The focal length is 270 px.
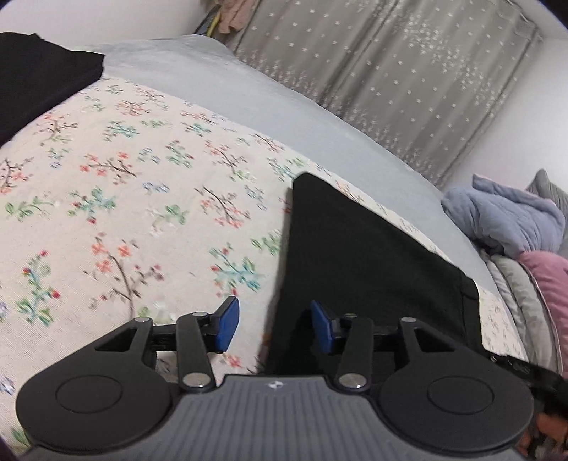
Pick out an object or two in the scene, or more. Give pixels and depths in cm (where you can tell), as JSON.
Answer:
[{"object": "bed", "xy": [284, 103]}, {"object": "pants", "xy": [362, 277]}, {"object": "flowered cloth", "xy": [142, 199], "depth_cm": 18.9}]

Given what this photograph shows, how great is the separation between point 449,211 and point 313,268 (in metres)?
0.881

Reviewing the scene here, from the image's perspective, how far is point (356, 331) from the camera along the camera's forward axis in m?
0.087

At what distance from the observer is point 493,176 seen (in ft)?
4.677

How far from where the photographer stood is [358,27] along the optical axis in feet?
4.480

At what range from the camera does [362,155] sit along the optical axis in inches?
27.23

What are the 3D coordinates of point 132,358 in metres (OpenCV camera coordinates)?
(-0.042, 0.033, 0.064)

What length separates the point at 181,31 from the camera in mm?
1376

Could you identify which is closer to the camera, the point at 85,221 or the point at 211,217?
the point at 85,221

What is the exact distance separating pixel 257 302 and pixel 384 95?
207.7cm

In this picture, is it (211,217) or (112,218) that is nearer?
(112,218)

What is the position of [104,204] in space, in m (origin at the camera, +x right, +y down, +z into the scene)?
(-0.129, -0.030, 0.167)

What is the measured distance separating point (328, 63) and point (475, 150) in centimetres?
142.6

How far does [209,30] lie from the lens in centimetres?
147.6

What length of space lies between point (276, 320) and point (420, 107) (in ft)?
7.142

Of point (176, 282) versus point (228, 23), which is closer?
point (176, 282)

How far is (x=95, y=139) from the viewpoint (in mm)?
207

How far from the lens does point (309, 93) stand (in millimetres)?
1767
